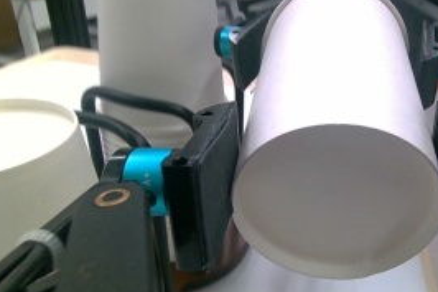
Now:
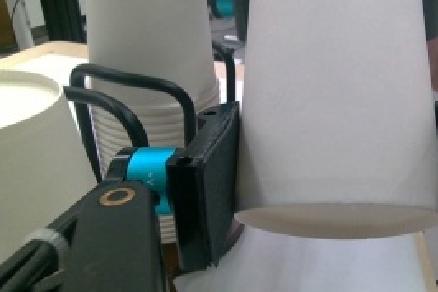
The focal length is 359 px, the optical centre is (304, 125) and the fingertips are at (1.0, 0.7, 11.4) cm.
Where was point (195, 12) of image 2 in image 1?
[205, 36]
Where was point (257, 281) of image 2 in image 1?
out of view
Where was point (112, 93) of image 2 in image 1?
[123, 116]
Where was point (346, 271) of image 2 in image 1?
out of view
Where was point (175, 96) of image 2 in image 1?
[184, 118]
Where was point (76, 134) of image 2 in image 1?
[89, 162]
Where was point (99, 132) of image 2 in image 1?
[109, 153]
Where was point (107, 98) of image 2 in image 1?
[118, 123]
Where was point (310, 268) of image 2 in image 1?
[316, 287]
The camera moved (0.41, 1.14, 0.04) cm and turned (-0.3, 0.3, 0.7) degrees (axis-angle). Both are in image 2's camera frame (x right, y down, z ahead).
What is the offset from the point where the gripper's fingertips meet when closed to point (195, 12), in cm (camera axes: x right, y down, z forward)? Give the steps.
Same point in image 1: (205, 36)
Lens distortion: small
With the camera's turn undone = (205, 36) rotated by (0.3, -0.3, -0.7) degrees = (202, 35)
Parallax in y = 35 - 12 = 23 px
Pixels from centre = 35 - 125 = -90 px
Depth = (focal length * move down - pixels from centre * move ahead) / parallax = (359 * 1.14 - (-90) * 0.04) / 23 = (409.26 - (-3.6)) / 23 = 412.86 / 23 = 18.0 cm
Right of the camera = (x - centre x) * depth / focal length = (195 - 304) * 18.0 / 359 = -5.5 cm
Down from the camera = (y - centre y) * depth / focal length = (12 - 125) * 18.0 / 359 = -5.7 cm
Offset = (right, down, depth) - fingertips = (-5.5, -5.7, 18.0) - (1.0, 0.7, 11.4) = (-6.5, -6.4, 6.6) cm
Is that point where the fingertips would close? no
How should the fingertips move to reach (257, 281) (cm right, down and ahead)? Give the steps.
Same point in image 1: out of view, so can't triangulate
Estimated depth: about 23.3 cm
Right of the camera = (x - centre x) * depth / focal length = (257 - 304) * 23.3 / 359 = -3.1 cm
Down from the camera = (y - centre y) * depth / focal length = (281 - 125) * 23.3 / 359 = 10.1 cm
Offset = (right, down, depth) - fingertips = (-3.1, 10.1, 23.3) - (1.0, 0.7, 11.4) = (-4.1, 9.4, 11.9) cm
Is that point where the fingertips would close? no
